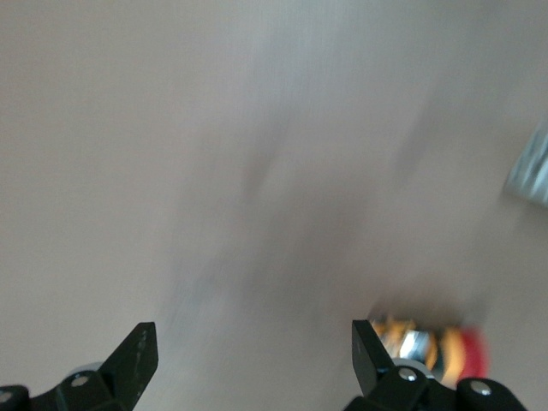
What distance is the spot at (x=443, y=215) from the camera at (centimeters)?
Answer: 22.6 centimeters.
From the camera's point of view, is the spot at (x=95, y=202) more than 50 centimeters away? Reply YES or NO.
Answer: NO.
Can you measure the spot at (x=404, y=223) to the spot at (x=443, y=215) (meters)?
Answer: 0.027 meters.
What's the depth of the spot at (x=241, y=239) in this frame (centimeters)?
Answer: 23.7 centimeters.
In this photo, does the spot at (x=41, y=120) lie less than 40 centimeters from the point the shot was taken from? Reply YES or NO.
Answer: YES.
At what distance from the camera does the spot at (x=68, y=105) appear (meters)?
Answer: 0.219 meters.
